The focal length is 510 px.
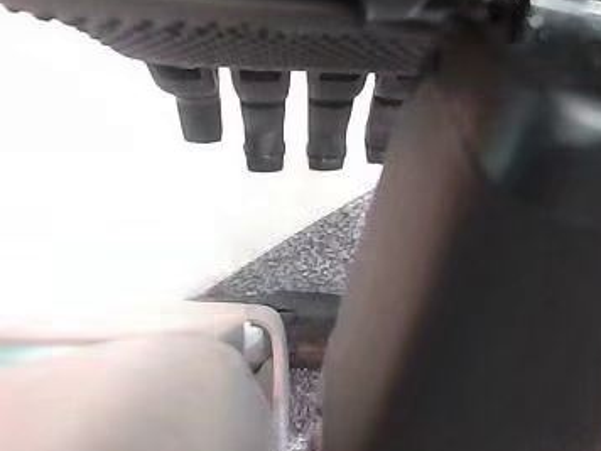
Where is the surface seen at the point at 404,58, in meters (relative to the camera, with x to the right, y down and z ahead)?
(0.014, -0.023, 0.070)

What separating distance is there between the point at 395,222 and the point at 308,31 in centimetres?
2.8

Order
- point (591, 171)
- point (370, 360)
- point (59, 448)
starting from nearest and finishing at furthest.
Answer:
point (591, 171), point (370, 360), point (59, 448)

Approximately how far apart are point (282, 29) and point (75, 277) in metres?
0.52

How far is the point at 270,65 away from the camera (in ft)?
0.27

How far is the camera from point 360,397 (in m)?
0.07

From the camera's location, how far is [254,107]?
0.14 metres

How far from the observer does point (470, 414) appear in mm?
62

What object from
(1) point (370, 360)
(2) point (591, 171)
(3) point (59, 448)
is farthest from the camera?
(3) point (59, 448)

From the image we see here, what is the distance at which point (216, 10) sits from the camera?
64mm

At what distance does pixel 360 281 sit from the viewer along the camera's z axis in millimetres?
77

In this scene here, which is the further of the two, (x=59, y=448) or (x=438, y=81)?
(x=59, y=448)

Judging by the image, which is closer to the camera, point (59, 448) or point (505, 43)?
point (505, 43)

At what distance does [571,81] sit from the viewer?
1.87 inches

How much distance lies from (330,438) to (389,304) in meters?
0.03

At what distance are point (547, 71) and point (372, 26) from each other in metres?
0.02

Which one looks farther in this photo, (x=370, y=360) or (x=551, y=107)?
(x=370, y=360)

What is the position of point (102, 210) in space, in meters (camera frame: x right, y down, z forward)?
(-0.209, -0.016, 0.534)

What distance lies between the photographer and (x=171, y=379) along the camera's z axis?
148 millimetres

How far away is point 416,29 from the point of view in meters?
0.06

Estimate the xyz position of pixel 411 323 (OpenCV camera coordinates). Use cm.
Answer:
(1.3, 1.2, 6.2)

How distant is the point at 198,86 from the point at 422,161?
99 millimetres
